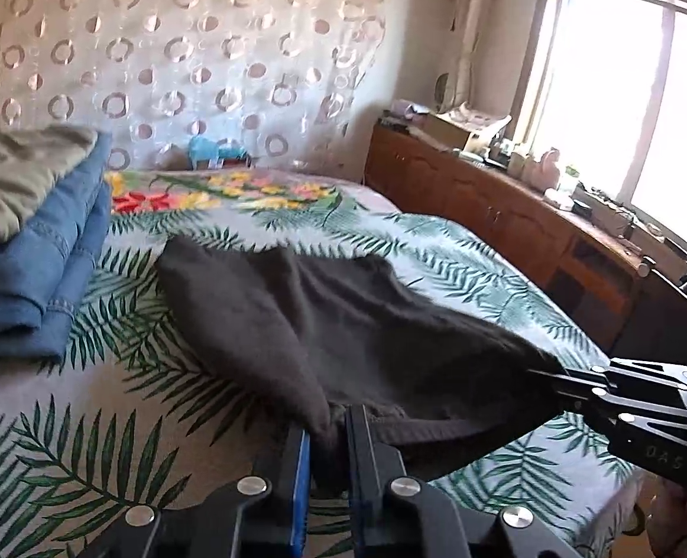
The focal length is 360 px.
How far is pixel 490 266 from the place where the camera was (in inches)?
19.64

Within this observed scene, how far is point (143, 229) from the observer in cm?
37.7

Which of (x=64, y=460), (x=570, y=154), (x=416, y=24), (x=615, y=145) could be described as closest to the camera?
(x=64, y=460)

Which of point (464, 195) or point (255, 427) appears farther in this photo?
point (464, 195)

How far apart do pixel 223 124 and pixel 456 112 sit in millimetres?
1382

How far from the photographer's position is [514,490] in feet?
0.639

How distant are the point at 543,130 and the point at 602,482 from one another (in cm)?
214.0

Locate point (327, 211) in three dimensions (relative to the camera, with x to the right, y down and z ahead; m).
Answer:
(-0.022, -0.097, 0.516)

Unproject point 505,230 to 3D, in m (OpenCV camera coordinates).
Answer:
(0.743, -0.241, 1.563)

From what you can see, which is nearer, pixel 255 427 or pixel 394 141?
pixel 255 427

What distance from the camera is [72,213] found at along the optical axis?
24.2 centimetres

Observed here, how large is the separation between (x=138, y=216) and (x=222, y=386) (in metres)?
0.294

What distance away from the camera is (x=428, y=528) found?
5.6 cm

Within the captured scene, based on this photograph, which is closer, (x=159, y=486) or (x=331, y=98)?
(x=159, y=486)

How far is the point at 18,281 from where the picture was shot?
165mm

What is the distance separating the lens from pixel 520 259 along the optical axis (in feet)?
4.938

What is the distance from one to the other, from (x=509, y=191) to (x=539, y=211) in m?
0.185

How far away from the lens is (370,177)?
7.973ft

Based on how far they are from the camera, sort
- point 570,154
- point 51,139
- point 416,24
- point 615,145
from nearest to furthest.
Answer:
point 51,139 → point 615,145 → point 570,154 → point 416,24

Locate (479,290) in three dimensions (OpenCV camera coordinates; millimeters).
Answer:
(166, 11, 427)

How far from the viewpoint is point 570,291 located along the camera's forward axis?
129.2 cm

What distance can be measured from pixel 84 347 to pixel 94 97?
2.029 meters

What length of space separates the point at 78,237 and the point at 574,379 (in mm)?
376
